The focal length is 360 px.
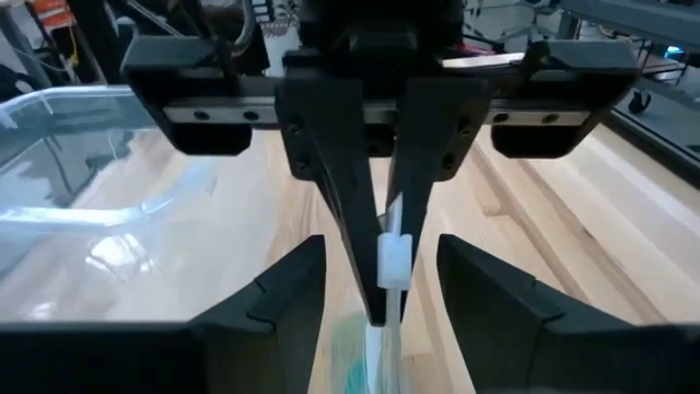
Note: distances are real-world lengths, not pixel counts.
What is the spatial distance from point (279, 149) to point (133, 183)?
201 millimetres

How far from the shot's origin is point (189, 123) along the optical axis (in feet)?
0.507

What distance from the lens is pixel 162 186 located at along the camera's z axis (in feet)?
1.535

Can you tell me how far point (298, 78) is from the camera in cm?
11.4

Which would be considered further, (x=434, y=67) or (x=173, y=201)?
(x=173, y=201)

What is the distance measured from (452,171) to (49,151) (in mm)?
408

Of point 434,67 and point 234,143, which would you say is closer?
point 434,67

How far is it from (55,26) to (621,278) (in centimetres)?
429.1

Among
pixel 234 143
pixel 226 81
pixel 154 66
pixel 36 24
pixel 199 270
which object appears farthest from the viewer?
pixel 36 24

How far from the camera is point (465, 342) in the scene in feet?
0.289

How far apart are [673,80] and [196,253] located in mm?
1868

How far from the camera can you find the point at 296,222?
0.386 meters

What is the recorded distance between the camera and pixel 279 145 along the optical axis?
0.528 m

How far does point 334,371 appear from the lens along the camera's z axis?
0.830 ft

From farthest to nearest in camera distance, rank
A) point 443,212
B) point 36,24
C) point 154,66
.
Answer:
1. point 36,24
2. point 443,212
3. point 154,66

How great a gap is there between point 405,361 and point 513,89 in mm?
200

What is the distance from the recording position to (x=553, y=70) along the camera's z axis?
12.8 cm

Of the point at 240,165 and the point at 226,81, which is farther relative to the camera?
the point at 240,165

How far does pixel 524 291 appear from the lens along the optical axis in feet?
0.228

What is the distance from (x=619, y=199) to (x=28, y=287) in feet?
1.978

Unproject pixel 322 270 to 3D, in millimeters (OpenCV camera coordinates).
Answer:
(-7, 19, 92)

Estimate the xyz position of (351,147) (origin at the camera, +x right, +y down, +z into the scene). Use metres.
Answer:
(0.001, -0.016, 0.117)

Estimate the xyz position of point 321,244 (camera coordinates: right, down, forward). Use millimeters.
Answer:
(-8, 13, 97)
